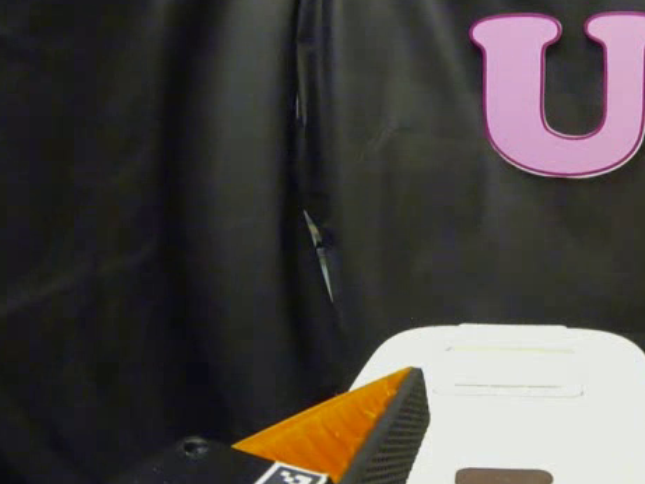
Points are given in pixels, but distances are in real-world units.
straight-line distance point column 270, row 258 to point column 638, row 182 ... 0.596 meters
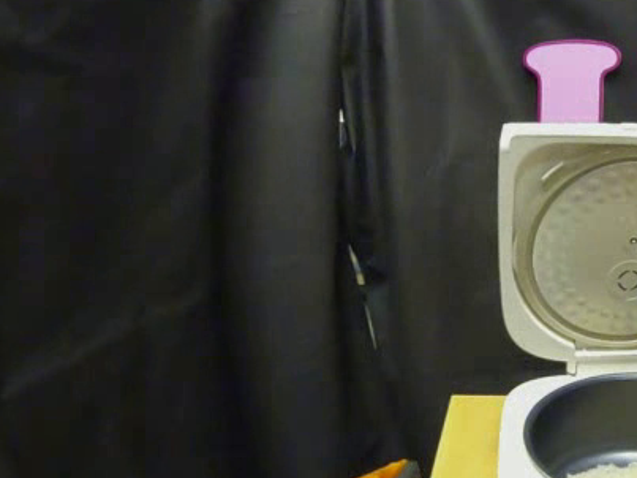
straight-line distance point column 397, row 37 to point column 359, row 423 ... 0.696 meters
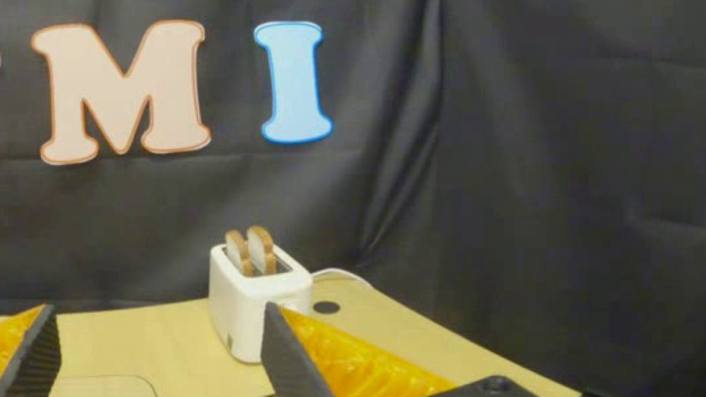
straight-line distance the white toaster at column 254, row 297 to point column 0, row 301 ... 0.582 meters
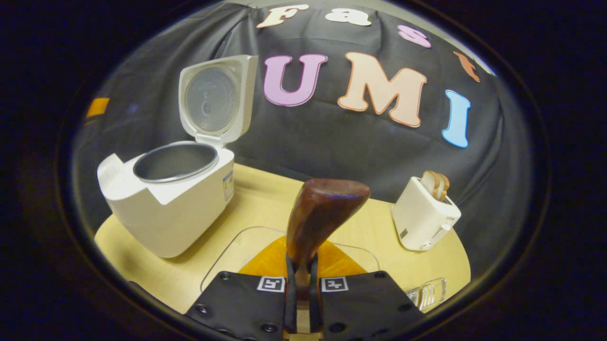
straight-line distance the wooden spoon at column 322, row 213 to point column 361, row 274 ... 0.054 meters
